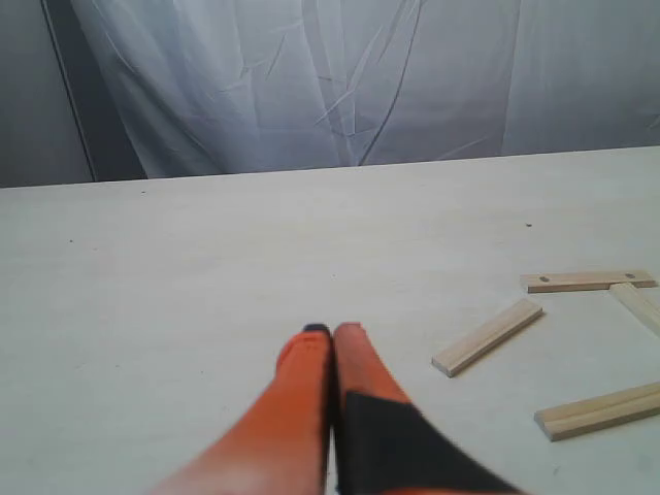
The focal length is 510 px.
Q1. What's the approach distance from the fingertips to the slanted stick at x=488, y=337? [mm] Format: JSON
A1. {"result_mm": 231}

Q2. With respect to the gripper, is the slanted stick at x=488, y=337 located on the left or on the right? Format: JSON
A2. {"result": "right"}

